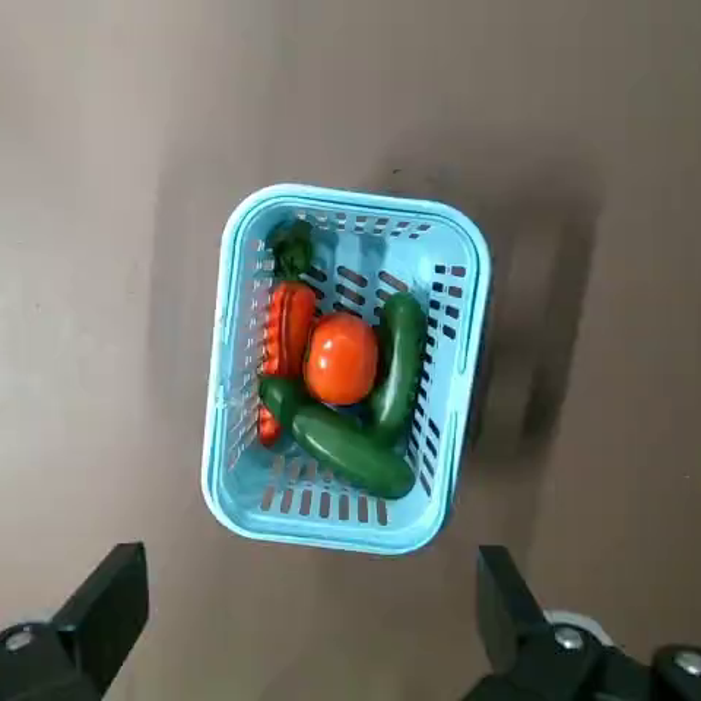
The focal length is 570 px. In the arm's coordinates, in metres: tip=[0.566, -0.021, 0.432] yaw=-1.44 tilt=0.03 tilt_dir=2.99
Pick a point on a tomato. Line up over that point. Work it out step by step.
Tomato: at (341, 359)
Spot straight below the gripper: (341, 359)
Error right in the picture ≈ 0.000 m
Error up in the picture ≈ -0.001 m
Picture right, in the arm's axes = (cos(yaw), sin(yaw)) = (cos(-1.44), sin(-1.44)) = (0.130, -0.991)
Picture up, in the arm's axes = (-sin(yaw), cos(yaw)) = (0.991, 0.130)
Move = error right * picture right + error up * picture up = 0.000 * (0.130, -0.991) + (-0.001) * (0.991, 0.130) = (-0.001, 0.000) m
New position = tip + move = (0.566, -0.021) + (-0.001, 0.000) = (0.565, -0.021) m
Length of the move = sqrt((-0.001)^2 + 0.000^2) = 0.001 m
Lined up to begin with (within 0.02 m)? 0.001 < 0.02, so yes
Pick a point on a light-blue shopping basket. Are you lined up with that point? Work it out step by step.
Light-blue shopping basket: at (456, 437)
Spot straight below the gripper: (341, 359)
Error right in the picture ≈ 0.090 m
Error up in the picture ≈ -0.051 m
Picture right, in the arm's axes = (cos(yaw), sin(yaw)) = (cos(-1.44), sin(-1.44)) = (0.130, -0.991)
Picture up, in the arm's axes = (-sin(yaw), cos(yaw)) = (0.991, 0.130)
Move = error right * picture right + error up * picture up = 0.090 * (0.130, -0.991) + (-0.051) * (0.991, 0.130) = (-0.039, -0.096) m
New position = tip + move = (0.566, -0.021) + (-0.039, -0.096) = (0.527, -0.117) m
Length of the move = sqrt((-0.039)^2 + (-0.096)^2) = 0.104 m
Lined up (within 0.02 m)? 0.104 >= 0.02, so no
